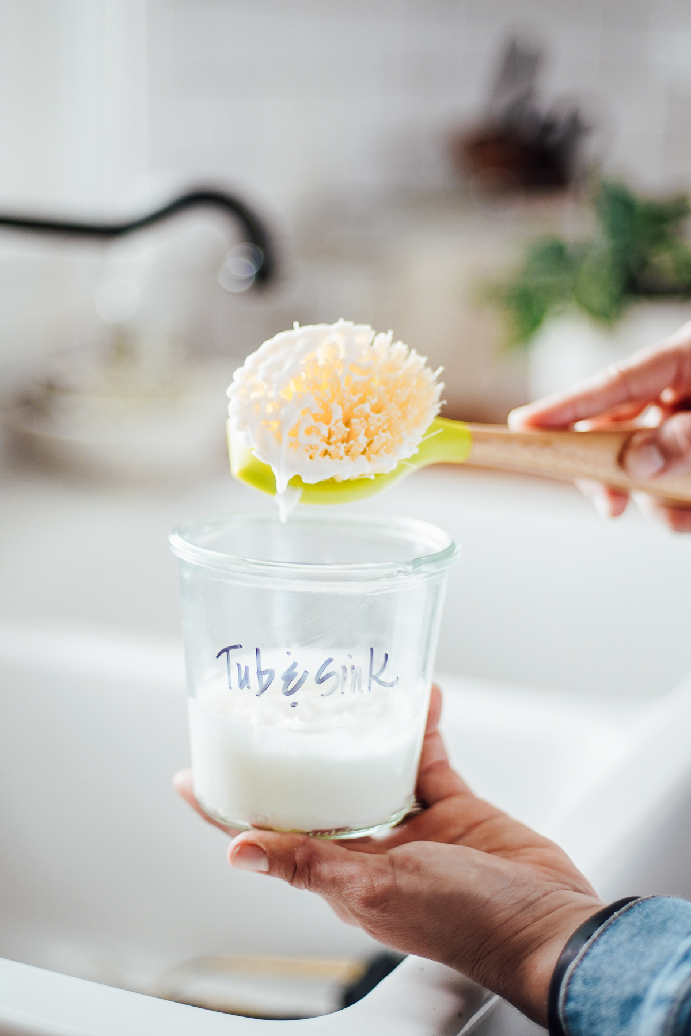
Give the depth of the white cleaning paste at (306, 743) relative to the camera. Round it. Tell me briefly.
Its depth is about 53 centimeters.
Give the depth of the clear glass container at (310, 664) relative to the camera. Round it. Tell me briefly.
Its depth is about 54 centimeters.
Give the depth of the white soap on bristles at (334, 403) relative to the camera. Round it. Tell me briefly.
Its depth is about 54 centimeters.
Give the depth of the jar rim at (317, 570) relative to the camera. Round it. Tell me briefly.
Its depth is about 52 centimeters.
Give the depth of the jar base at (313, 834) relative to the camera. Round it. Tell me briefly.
Its depth is about 55 centimeters.
